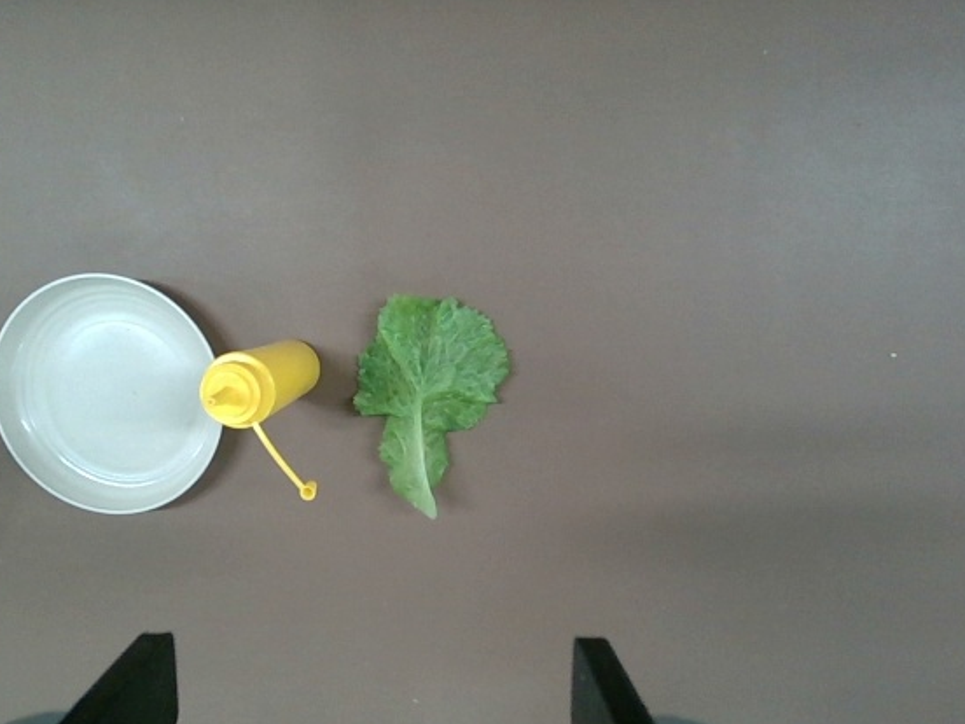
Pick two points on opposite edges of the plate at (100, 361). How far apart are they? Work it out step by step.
Physical size ≈ 19.7 cm
Opposite edges: (89, 275), (118, 513)
Size in pixels = √((118 - 89)² + (513 - 275)²) = 240 px
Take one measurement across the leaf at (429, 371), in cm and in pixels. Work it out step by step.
Physical size ≈ 13.8 cm
Opposite edges: (383, 460), (465, 306)
Size in pixels = √((465 - 383)² + (460 - 306)²) = 174 px
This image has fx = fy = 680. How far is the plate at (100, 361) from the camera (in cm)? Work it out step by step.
Distance from the camera = focal length × physical size / size in pixels = 680 × 19.7 / 240 = 55.8 cm
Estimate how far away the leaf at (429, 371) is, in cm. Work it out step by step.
Distance from the camera = focal length × physical size / size in pixels = 680 × 13.8 / 174 = 53.9 cm
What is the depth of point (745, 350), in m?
0.526
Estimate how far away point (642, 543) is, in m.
0.560
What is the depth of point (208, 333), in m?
0.556
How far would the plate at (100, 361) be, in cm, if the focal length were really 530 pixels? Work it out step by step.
Distance from the camera = focal length × physical size / size in pixels = 530 × 19.7 / 240 = 43.5 cm
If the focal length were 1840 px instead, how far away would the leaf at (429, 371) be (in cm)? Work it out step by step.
Distance from the camera = focal length × physical size / size in pixels = 1840 × 13.8 / 174 = 145.9 cm
